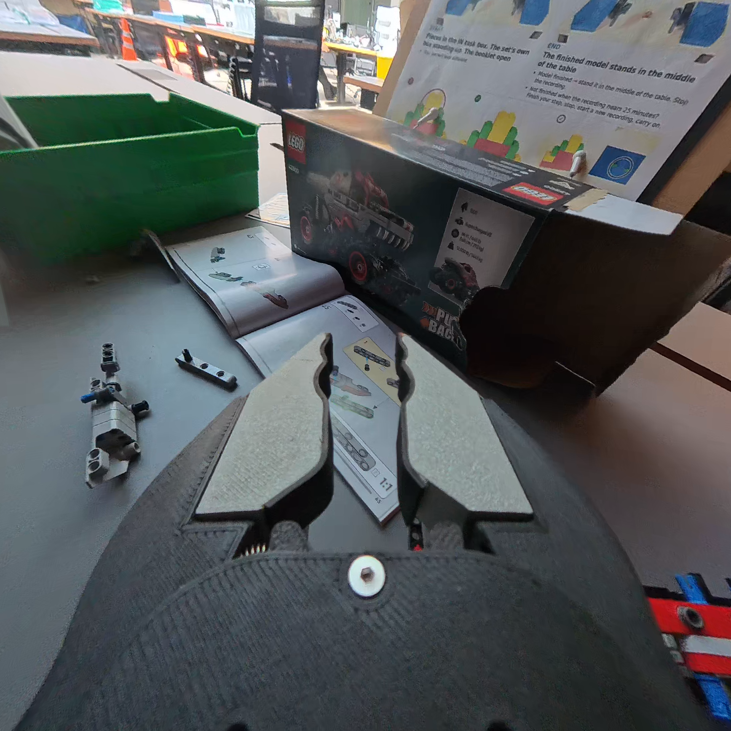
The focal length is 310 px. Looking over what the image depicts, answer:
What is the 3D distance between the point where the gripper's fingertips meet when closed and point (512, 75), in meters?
0.33

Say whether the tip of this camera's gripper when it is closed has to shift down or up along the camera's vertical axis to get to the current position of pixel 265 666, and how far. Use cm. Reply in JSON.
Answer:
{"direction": "down", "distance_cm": 5.4}

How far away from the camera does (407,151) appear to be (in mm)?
233

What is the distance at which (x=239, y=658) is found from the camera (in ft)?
0.14

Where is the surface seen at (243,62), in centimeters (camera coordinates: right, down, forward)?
(-108.7, -270.6, 274.0)

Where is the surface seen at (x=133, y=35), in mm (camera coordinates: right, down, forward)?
(-3107, -4422, 4107)

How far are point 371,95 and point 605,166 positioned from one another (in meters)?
2.31

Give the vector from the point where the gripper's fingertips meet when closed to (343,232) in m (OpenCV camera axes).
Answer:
(-0.021, -0.117, 0.149)

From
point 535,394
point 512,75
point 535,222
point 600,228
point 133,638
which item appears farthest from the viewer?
point 512,75

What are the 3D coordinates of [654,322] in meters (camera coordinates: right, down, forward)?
(0.207, -0.031, 0.220)

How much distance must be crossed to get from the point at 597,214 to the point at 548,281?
0.08 metres

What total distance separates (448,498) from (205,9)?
5.31m

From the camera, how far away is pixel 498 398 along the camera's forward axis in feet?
0.86

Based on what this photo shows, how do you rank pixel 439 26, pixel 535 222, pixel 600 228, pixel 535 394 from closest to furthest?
pixel 535 222, pixel 600 228, pixel 535 394, pixel 439 26

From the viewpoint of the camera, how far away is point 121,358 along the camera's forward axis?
250mm

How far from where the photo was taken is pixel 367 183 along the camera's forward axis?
0.25 m

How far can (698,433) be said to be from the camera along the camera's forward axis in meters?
0.26

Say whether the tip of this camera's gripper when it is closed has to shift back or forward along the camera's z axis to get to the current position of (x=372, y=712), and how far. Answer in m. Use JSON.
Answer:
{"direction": "back", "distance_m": 0.115}

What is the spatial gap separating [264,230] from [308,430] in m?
0.41

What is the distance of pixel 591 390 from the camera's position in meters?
0.28

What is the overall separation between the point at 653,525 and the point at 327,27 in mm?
7315

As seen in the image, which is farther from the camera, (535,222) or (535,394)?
(535,394)

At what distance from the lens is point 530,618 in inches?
1.79

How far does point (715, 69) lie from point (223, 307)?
1.375ft

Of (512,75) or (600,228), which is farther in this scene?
(512,75)

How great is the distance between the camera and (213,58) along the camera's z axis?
3.74 m

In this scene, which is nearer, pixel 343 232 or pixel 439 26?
pixel 343 232
